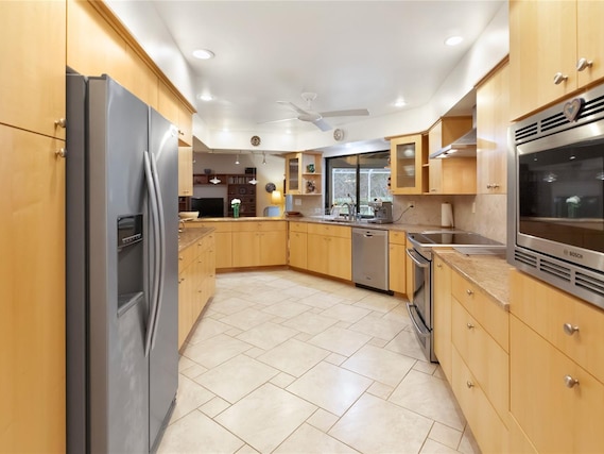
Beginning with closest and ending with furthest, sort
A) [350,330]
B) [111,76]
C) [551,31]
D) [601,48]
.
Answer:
[601,48], [551,31], [111,76], [350,330]

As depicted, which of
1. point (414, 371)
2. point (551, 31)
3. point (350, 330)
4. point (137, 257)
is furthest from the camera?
point (350, 330)

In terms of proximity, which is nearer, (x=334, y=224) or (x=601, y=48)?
(x=601, y=48)

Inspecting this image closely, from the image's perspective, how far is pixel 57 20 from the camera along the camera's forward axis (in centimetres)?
116

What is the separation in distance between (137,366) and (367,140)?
438 centimetres

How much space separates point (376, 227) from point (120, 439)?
12.0 feet

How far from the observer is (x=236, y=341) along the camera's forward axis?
294 centimetres

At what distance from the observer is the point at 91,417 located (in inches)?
45.8

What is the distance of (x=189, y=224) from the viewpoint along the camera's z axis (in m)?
5.27

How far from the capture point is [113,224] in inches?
46.8

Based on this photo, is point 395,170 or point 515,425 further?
point 395,170

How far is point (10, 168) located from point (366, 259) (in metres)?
4.02

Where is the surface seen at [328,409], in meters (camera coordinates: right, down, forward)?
(0.17, 1.12, 1.95)

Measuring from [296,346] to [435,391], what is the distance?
1.20m

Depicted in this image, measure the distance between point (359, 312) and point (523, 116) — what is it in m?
2.96

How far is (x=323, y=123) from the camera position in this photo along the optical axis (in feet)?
13.5

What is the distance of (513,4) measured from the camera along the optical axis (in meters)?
1.19

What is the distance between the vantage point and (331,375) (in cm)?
233

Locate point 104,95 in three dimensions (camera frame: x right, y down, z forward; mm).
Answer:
(-679, -455, 1131)

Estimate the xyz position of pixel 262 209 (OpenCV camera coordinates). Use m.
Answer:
(-1.04, -0.46, 8.60)

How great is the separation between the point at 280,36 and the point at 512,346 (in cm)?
263

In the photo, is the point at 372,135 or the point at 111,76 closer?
the point at 111,76

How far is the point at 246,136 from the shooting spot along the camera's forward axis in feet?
19.0
